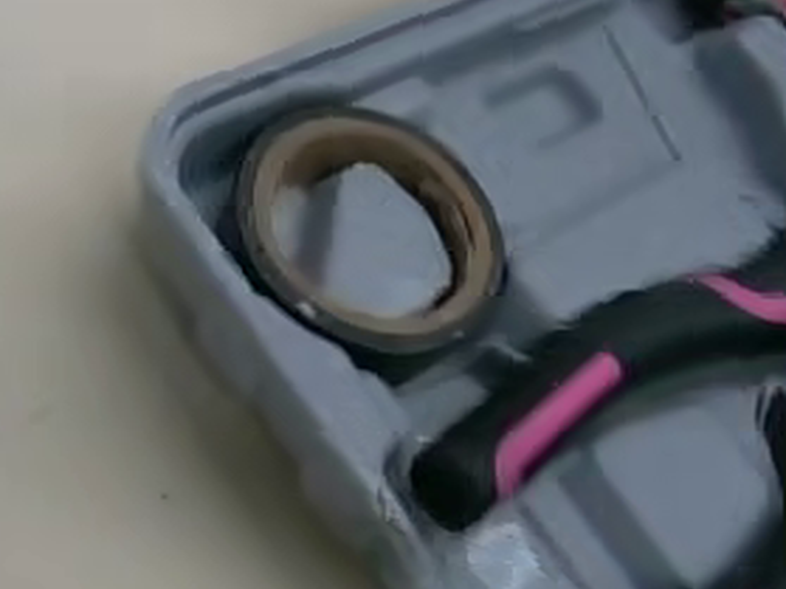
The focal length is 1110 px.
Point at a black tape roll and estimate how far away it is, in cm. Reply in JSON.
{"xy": [305, 147], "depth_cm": 17.0}
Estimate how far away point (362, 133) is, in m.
0.174
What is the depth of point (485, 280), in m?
0.171
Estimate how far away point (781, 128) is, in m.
0.199
